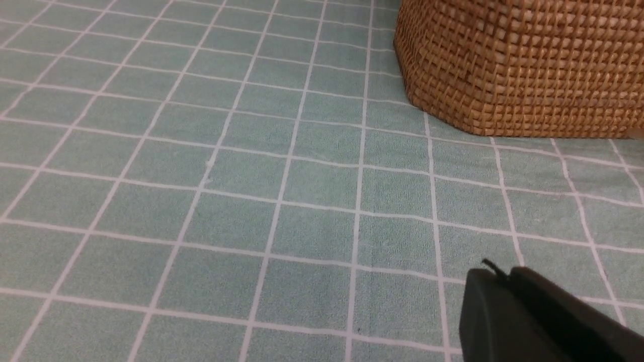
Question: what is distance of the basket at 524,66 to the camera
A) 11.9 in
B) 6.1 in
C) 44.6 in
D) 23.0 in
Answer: A) 11.9 in

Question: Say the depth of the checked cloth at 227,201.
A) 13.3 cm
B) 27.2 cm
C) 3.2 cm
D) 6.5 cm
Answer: B) 27.2 cm

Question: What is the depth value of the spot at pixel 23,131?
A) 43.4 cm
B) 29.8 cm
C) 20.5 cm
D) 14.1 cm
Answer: B) 29.8 cm

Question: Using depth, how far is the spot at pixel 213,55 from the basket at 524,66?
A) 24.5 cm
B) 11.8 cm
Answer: A) 24.5 cm

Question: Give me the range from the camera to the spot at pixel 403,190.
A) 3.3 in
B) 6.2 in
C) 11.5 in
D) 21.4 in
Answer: C) 11.5 in

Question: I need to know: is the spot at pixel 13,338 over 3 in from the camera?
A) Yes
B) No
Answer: A) Yes

